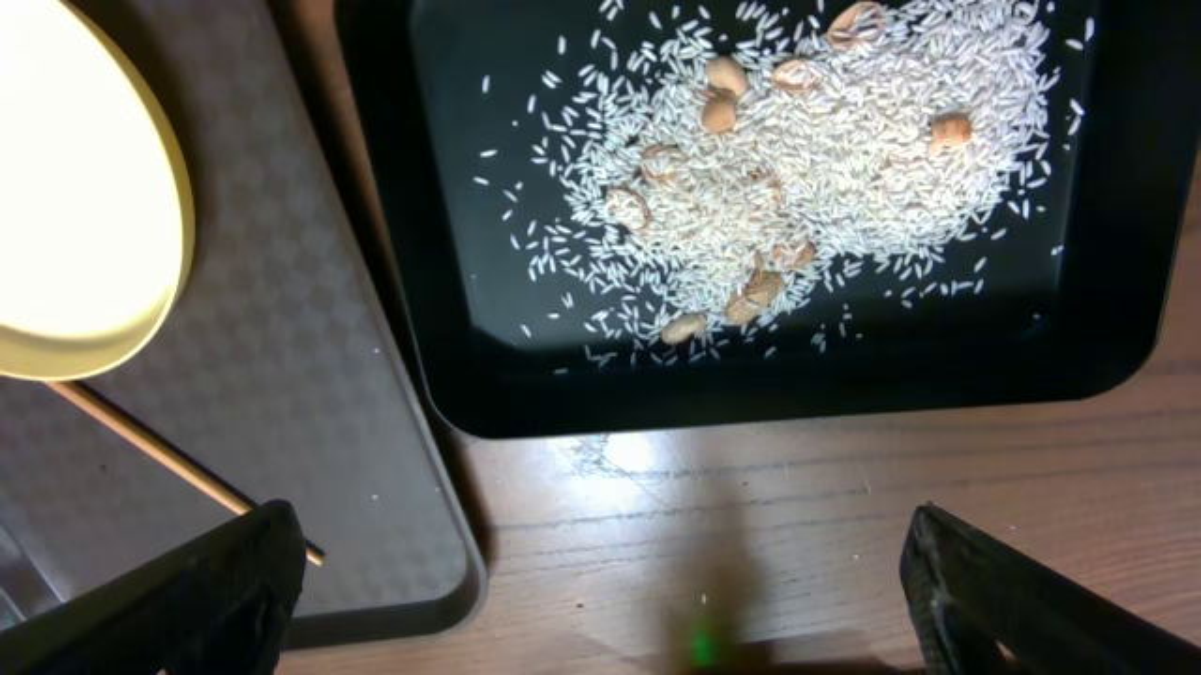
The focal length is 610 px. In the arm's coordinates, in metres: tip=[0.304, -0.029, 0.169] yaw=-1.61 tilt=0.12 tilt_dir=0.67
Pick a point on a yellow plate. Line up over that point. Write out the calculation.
Yellow plate: pixel (98, 218)
Where the gripper would land: (629, 278)
Error right in the image: about -0.245 m
Error up in the image: about 0.021 m
Image right, in the arm's axes = (cos(yaw), sin(yaw)) = (cos(-1.61), sin(-1.61)) = (-0.039, -0.999)
Image up, in the arm's axes = (-sin(yaw), cos(yaw)) = (0.999, -0.039)
Move = error right * image right + error up * image up = -0.245 * (-0.039, -0.999) + 0.021 * (0.999, -0.039) = (0.031, 0.244) m
Goal = tip + move = (0.304, -0.029) + (0.031, 0.244) = (0.335, 0.215) m
Distance to move = sqrt(0.031^2 + 0.244^2) = 0.246 m
Already lined up (within 0.02 m)? 0.246 >= 0.02, so no
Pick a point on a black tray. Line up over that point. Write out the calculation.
Black tray: pixel (1040, 340)
Where the gripper would land: (629, 278)
Error right in the image: about 0.173 m
Error up in the image: about -0.020 m
Image right, in the arm's axes = (cos(yaw), sin(yaw)) = (cos(-1.61), sin(-1.61)) = (-0.039, -0.999)
Image up, in the arm's axes = (-sin(yaw), cos(yaw)) = (0.999, -0.039)
Move = error right * image right + error up * image up = 0.173 * (-0.039, -0.999) + (-0.020) * (0.999, -0.039) = (-0.027, -0.172) m
Goal = tip + move = (0.304, -0.029) + (-0.027, -0.172) = (0.277, -0.201) m
Distance to move = sqrt((-0.027)^2 + (-0.172)^2) = 0.174 m
Already lined up (within 0.02 m)? 0.174 >= 0.02, so no
